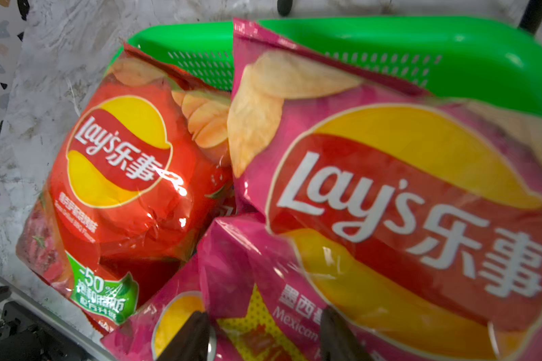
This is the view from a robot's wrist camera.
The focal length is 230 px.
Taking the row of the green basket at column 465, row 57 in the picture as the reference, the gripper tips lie below it.
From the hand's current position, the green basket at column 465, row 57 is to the right.
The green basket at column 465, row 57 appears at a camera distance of 15 centimeters.
